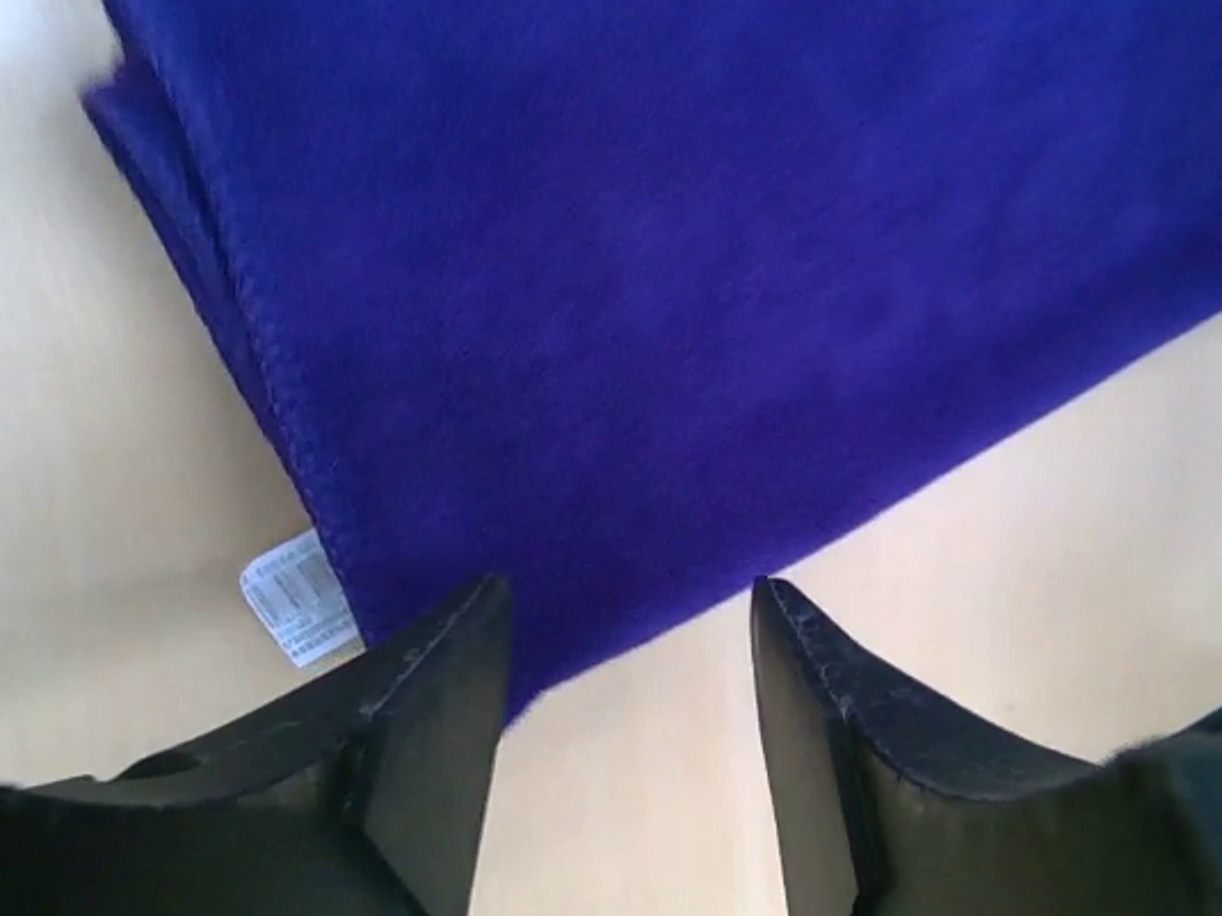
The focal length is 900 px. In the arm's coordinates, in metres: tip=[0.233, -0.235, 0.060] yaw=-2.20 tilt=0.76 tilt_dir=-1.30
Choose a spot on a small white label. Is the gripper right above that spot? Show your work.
Small white label: pixel (288, 585)
Spot straight below the gripper: (546, 532)
Gap right in the image ≈ -0.047 m
Gap up in the image ≈ -0.005 m
Image right, in the arm's axes = (cos(yaw), sin(yaw)) = (cos(-2.20), sin(-2.20)) = (-0.589, -0.808)
Image up, in the arm's axes = (-sin(yaw), cos(yaw)) = (0.808, -0.589)
Move = gap right × image right + gap up × image up = -0.047 × (-0.589, -0.808) + (-0.005) × (0.808, -0.589) = (0.024, 0.041) m
Target = tip + move = (0.233, -0.235) + (0.024, 0.041) = (0.257, -0.194) m
Length of the move = √(0.024² + 0.041²) = 0.048 m
Lined up (within 0.02 m)? 0.048 ≥ 0.02, so no
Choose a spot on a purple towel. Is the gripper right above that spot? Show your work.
Purple towel: pixel (608, 261)
Spot straight below the gripper: (546, 532)
Gap right in the image ≈ 0.015 m
Gap up in the image ≈ 0.052 m
Image right, in the arm's axes = (cos(yaw), sin(yaw)) = (cos(-2.20), sin(-2.20)) = (-0.589, -0.808)
Image up, in the arm's axes = (-sin(yaw), cos(yaw)) = (0.808, -0.589)
Move = gap right × image right + gap up × image up = 0.015 × (-0.589, -0.808) + 0.052 × (0.808, -0.589) = (0.033, -0.043) m
Target = tip + move = (0.233, -0.235) + (0.033, -0.043) = (0.266, -0.278) m
Length of the move = √(0.033² + (-0.043)²) = 0.054 m
Lined up (within 0.02 m)? 0.054 ≥ 0.02, so no
